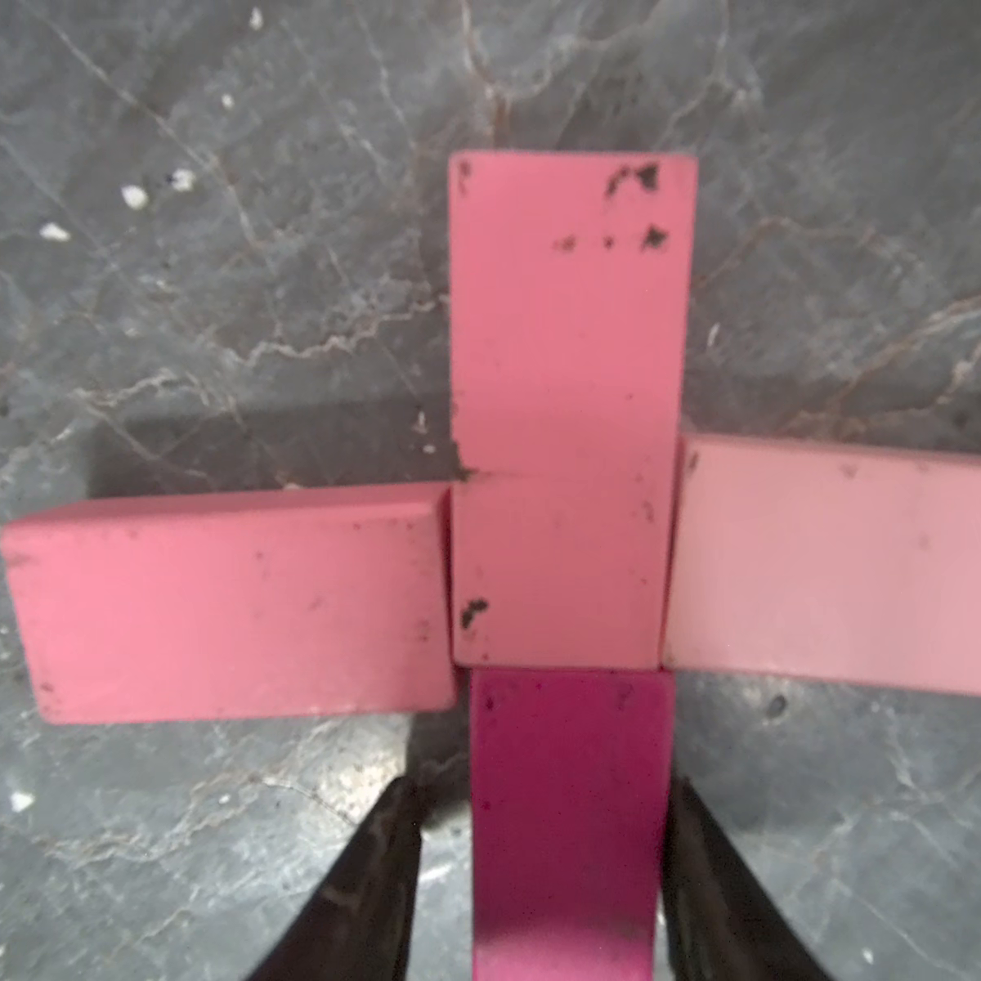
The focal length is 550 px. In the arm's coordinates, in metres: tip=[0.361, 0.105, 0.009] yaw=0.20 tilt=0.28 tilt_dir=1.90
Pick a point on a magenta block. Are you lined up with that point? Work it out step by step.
Magenta block: pixel (568, 808)
Spot straight below the gripper: (549, 805)
Offset right in the image: about 0.003 m
Offset up in the image: about 0.012 m
Image right, in the arm's axes = (cos(yaw), sin(yaw)) = (cos(0.20), sin(0.20)) = (0.980, 0.199)
Image up, in the arm's axes = (-sin(yaw), cos(yaw)) = (-0.199, 0.980)
Move = offset right * image right + offset up * image up = 0.003 * (0.980, 0.199) + 0.012 * (-0.199, 0.980) = (0.001, 0.012) m
Goal = tip + move = (0.361, 0.105) + (0.001, 0.012) = (0.362, 0.117) m
Distance to move = sqrt(0.001^2 + 0.012^2) = 0.012 m
Lined up (within 0.02 m)? 0.012 < 0.02, so yes
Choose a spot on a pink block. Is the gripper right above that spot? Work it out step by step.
Pink block: pixel (568, 342)
Spot straight below the gripper: (549, 805)
Offset right in the image: about 0.002 m
Offset up in the image: about 0.072 m
Image right, in the arm's axes = (cos(yaw), sin(yaw)) = (cos(0.20), sin(0.20)) = (0.980, 0.199)
Image up, in the arm's axes = (-sin(yaw), cos(yaw)) = (-0.199, 0.980)
Move = offset right * image right + offset up * image up = 0.002 * (0.980, 0.199) + 0.072 * (-0.199, 0.980) = (-0.012, 0.071) m
Goal = tip + move = (0.361, 0.105) + (-0.012, 0.071) = (0.349, 0.176) m
Distance to move = sqrt((-0.012)^2 + 0.071^2) = 0.072 m
Lined up (within 0.02 m)? 0.072 >= 0.02, so no
